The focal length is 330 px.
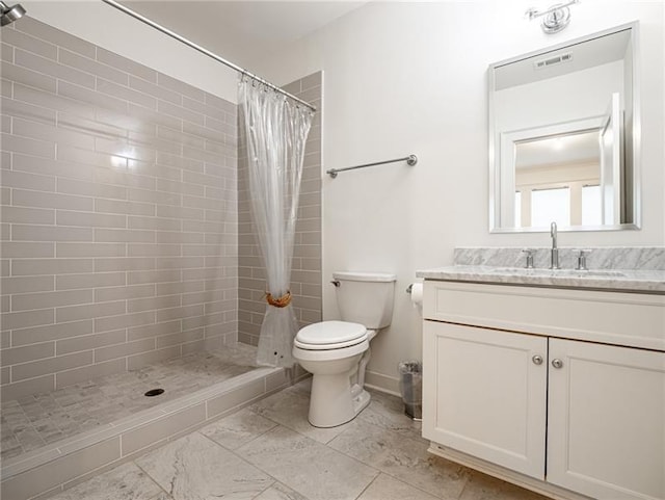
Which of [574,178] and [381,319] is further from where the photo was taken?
[381,319]

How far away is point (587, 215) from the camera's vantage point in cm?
152

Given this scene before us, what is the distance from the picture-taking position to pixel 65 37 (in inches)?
78.4

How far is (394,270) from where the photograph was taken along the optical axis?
2074 mm

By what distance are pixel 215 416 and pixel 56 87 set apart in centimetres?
212

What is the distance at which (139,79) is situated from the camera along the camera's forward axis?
232 cm

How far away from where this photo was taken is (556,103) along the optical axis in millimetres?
1609

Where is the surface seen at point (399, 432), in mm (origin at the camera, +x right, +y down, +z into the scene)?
(343, 935, 1683)

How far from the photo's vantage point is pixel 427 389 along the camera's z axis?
1425 millimetres

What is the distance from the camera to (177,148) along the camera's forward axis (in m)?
2.54

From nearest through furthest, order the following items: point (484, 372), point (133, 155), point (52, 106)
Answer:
point (484, 372) → point (52, 106) → point (133, 155)

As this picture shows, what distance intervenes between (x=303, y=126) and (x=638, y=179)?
1.81 meters

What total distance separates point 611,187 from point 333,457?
68.9 inches

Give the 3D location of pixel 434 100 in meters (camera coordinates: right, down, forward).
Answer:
(0.60, -0.87, 1.92)

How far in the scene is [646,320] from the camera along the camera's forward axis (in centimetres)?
102

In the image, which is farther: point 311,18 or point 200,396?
point 311,18

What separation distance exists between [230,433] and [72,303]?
4.21 ft

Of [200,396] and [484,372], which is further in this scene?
[200,396]

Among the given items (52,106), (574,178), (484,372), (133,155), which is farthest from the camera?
(133,155)

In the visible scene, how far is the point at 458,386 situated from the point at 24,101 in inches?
105

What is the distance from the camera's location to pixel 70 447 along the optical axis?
1.31m

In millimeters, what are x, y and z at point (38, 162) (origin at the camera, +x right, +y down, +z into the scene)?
(-1685, -501, 1889)

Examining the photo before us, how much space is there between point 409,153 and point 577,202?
2.95 feet
